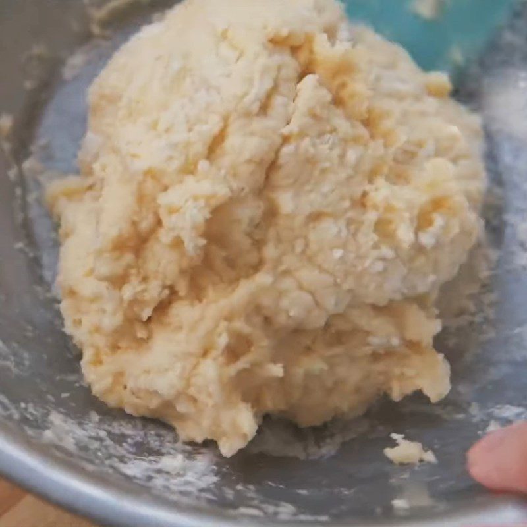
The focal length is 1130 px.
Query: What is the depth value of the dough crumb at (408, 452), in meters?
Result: roughly 0.364 meters
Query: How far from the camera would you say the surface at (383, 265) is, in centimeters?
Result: roughly 35.6 centimeters
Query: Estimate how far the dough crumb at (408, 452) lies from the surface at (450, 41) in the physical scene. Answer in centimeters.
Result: roughly 17.2 centimeters
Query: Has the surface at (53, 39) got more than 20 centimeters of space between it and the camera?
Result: yes
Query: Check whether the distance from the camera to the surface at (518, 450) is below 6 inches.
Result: no
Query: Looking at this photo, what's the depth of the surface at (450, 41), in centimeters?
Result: roughly 44.5 centimeters
